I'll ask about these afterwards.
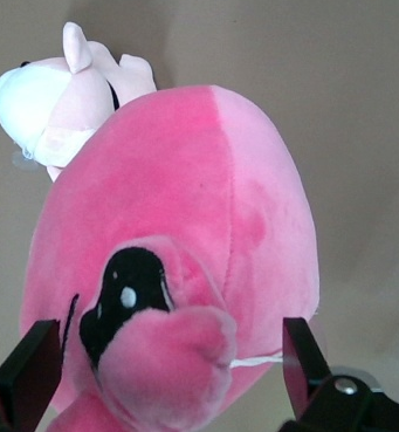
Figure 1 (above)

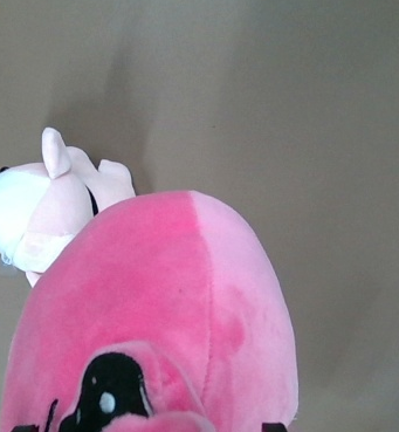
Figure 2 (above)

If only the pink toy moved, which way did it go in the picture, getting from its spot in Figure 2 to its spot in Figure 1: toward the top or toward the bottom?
Toward the top
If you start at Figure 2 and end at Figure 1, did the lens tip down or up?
Down
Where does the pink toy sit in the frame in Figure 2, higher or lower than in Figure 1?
Lower
